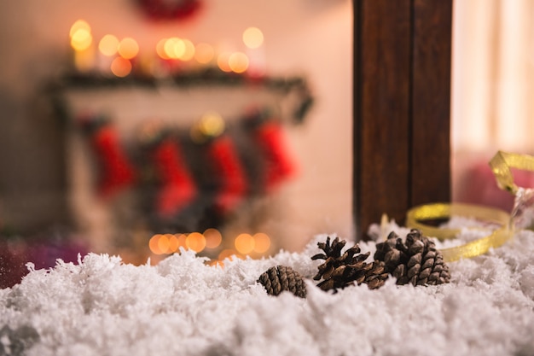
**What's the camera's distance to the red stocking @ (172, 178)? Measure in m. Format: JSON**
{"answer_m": 4.21}

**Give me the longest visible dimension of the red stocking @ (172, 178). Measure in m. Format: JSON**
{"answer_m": 0.40}

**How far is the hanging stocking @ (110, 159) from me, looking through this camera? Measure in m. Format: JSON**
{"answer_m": 4.09}

